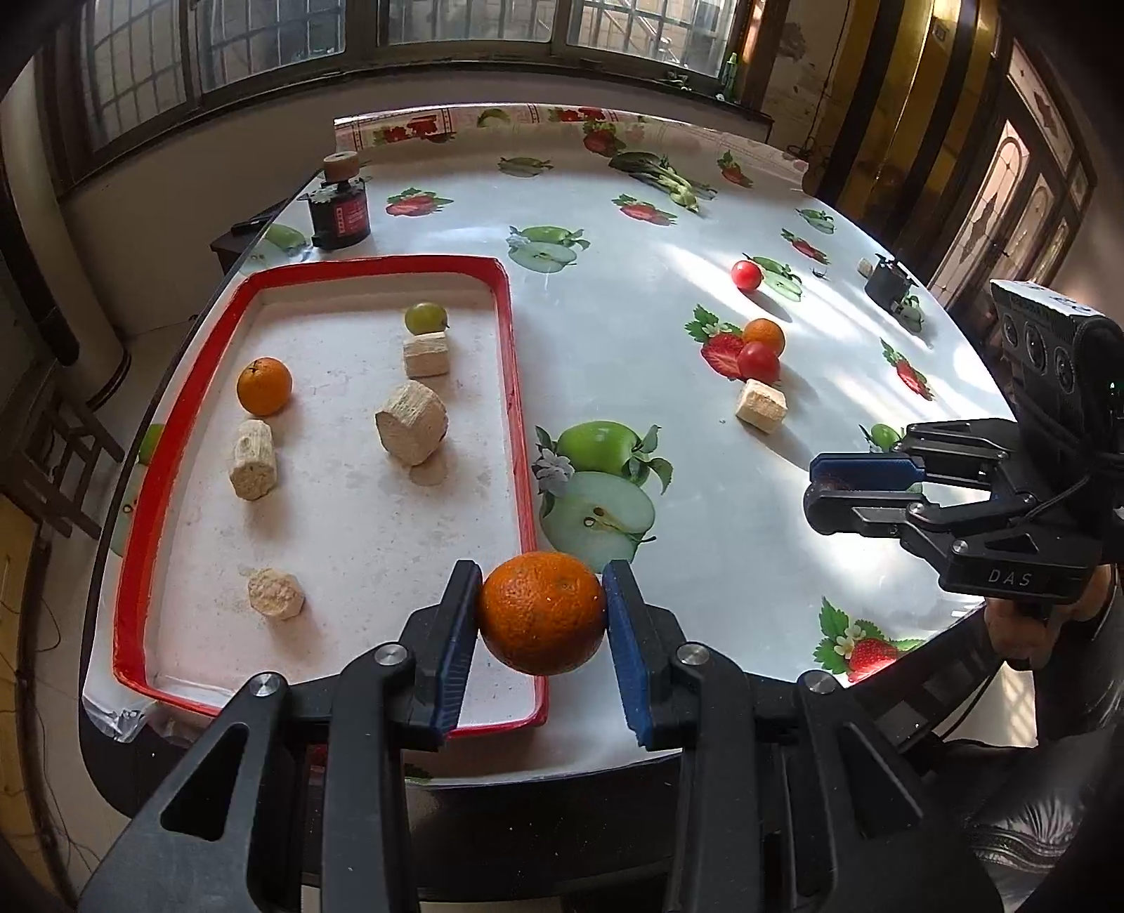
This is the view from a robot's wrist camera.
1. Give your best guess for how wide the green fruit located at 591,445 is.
44 millimetres
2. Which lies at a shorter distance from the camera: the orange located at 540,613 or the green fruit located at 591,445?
the orange
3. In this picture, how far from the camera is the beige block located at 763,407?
249 millimetres
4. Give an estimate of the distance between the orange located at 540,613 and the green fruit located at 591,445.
154 millimetres
